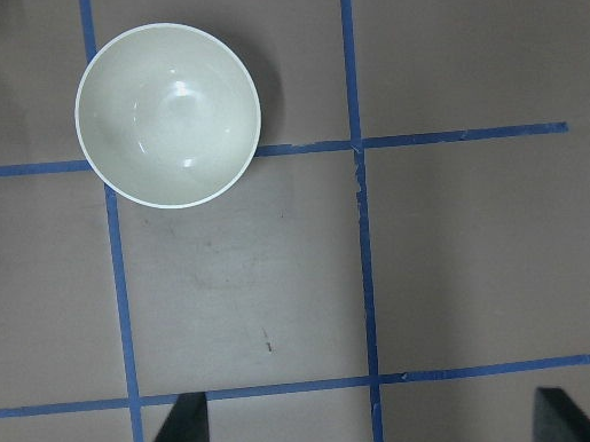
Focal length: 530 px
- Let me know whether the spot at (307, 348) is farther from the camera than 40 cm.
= yes
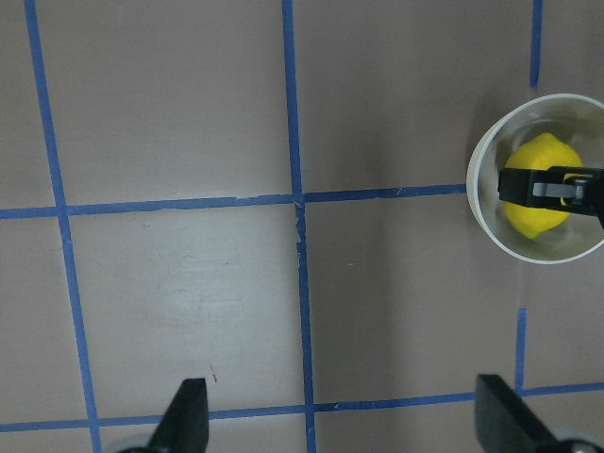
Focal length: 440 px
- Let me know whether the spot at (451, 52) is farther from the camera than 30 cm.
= yes
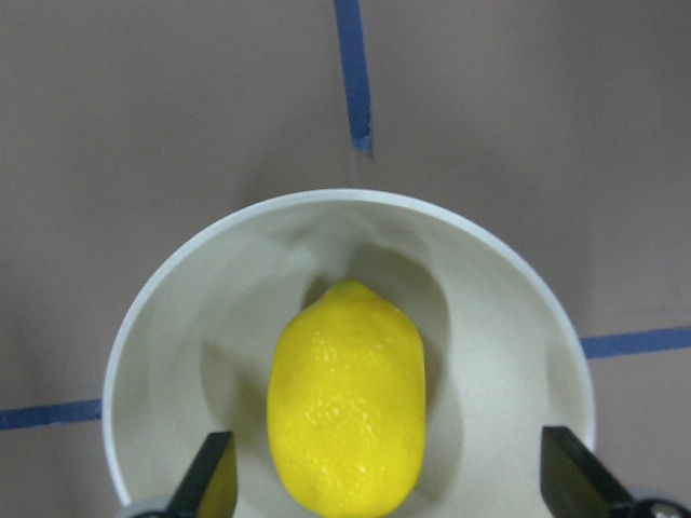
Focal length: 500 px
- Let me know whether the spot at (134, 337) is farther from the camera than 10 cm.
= yes
